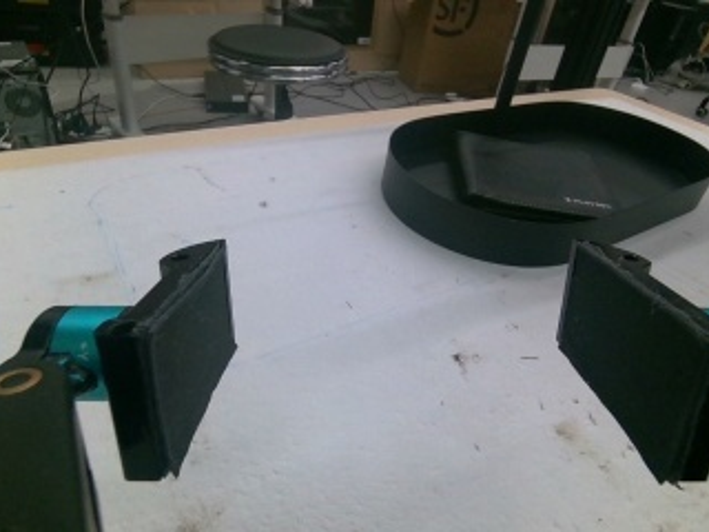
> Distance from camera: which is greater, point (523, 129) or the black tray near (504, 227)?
Point (523, 129)
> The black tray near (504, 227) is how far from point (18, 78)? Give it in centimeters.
Around 142.0 centimetres
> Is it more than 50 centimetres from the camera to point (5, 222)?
No
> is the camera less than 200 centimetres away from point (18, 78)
Yes
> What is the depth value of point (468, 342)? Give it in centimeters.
Around 22.1 centimetres
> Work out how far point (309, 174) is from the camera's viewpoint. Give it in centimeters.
Around 33.9 centimetres
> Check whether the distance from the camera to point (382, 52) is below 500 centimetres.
Yes
